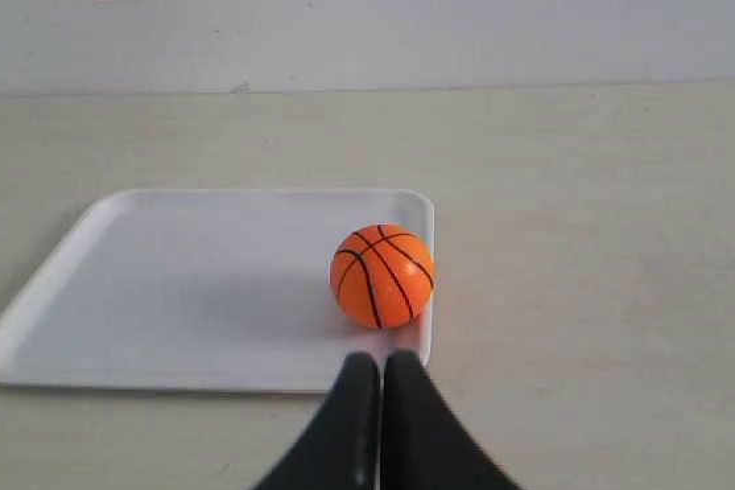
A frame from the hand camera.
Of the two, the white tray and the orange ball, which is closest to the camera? It looks like the orange ball is nearer.
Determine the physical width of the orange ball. I'd put it at 59 mm.
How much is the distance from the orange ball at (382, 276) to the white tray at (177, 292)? That's roughly 156 mm.
